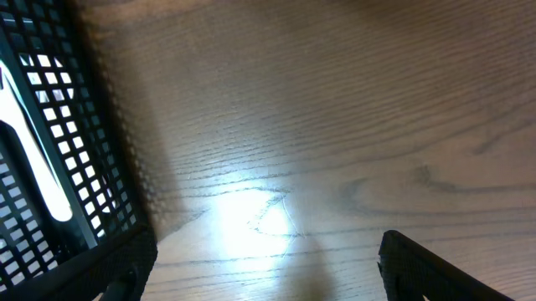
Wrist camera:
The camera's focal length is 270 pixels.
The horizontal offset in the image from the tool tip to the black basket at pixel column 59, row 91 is 15.1 centimetres to the left.
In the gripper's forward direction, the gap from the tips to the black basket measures 12.3 centimetres.
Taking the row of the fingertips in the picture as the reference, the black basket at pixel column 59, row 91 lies above it.
